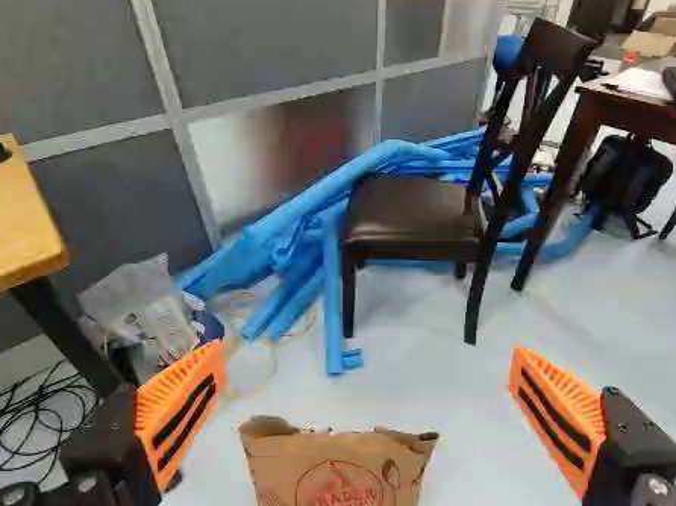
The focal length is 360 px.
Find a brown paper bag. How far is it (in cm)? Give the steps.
Pixel: (337, 491)
Edges: (255, 485), (417, 501)
Size in pixels = sqrt((417 - 255)**2 + (501 - 485)**2) = 163 px
Physical size ~ 32.5 cm
Distance from the camera = focal length * physical size / size in pixels = 360 * 32.5 / 163 = 71.8 cm
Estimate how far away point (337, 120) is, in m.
1.48
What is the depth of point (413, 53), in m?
1.59
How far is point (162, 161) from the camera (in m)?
1.10
